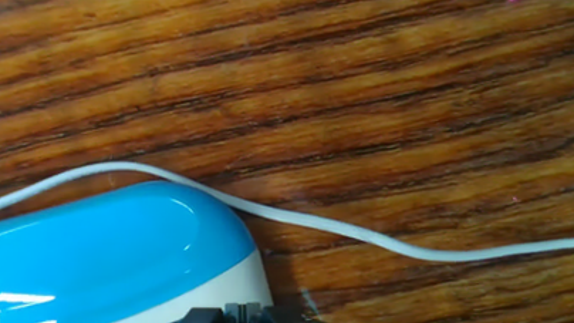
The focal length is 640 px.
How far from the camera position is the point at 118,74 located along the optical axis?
11.55 inches

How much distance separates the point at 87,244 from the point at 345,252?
0.380ft

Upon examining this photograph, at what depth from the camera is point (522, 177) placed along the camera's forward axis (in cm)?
30.1

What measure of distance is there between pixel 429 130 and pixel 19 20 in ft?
0.65

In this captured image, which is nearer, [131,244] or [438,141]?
[131,244]

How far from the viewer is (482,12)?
0.972 ft

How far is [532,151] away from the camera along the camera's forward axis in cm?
30.0

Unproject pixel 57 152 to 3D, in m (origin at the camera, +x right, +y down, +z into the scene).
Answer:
(-0.107, -0.004, 0.295)

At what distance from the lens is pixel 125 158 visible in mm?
296

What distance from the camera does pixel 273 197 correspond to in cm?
29.9

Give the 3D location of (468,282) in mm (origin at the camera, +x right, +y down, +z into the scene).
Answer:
(83, 55, 302)

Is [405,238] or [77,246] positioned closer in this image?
[77,246]

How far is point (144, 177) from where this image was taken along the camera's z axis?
295 mm

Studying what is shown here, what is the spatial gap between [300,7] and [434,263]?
0.436 ft

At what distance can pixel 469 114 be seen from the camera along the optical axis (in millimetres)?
298

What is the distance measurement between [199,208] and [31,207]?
0.08 meters

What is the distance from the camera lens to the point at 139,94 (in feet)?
0.96

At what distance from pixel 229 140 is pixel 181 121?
0.079ft

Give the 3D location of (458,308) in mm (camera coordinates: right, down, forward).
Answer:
(78, 67, 303)

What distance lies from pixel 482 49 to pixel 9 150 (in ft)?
0.73

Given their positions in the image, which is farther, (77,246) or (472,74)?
(472,74)
